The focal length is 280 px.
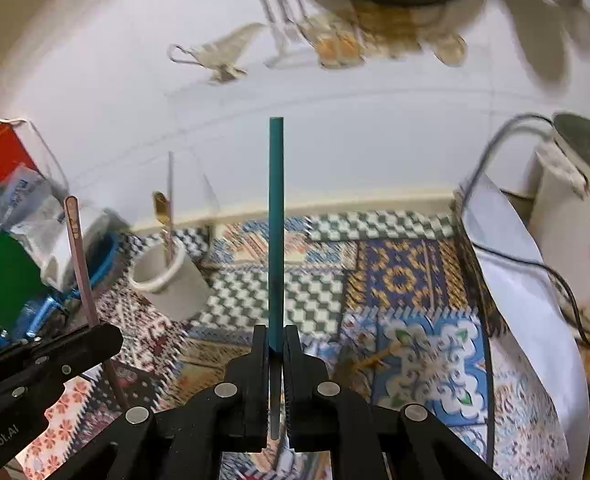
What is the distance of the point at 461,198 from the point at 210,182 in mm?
372

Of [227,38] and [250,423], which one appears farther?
[227,38]

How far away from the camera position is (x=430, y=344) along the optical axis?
275 mm

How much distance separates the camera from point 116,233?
0.52m

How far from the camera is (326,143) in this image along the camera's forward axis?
1.223ft

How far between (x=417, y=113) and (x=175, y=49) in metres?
0.33

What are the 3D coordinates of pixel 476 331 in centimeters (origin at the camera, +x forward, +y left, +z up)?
(26.9, -21.7, -10.0)

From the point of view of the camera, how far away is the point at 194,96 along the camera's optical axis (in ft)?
1.11

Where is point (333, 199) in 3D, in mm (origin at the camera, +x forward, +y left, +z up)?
(434, -60, 63)

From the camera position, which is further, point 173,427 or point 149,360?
point 149,360

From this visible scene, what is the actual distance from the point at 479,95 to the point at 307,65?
0.23m

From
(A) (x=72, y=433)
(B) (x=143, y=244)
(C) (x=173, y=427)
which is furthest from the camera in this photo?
(B) (x=143, y=244)

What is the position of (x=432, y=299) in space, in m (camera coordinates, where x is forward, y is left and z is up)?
(0.316, -0.173, -0.069)

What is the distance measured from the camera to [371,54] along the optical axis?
10.85 inches

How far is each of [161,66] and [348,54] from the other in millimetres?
246

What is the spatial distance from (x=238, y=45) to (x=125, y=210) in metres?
0.41

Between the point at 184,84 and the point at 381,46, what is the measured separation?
0.26 metres

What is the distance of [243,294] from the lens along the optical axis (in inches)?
15.40

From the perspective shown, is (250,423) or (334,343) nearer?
(250,423)

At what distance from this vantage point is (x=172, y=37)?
0.899 feet

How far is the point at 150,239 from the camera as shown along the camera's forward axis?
51.7 cm

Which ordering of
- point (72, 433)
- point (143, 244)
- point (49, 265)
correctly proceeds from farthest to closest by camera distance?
point (143, 244), point (49, 265), point (72, 433)

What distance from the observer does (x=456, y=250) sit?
35.8cm
